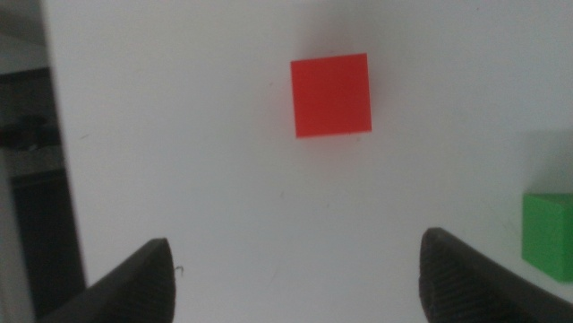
The camera's distance to the red cube at (331, 89) comes out to 9.7 inches.
The direct distance between the red cube at (331, 89) and the green cube at (548, 207) works out to 6.6 inches.
For the red cube at (331, 89), the width is 1.8 inches.
From where the picture was taken, the green cube at (548, 207) is about 10.8 inches away.
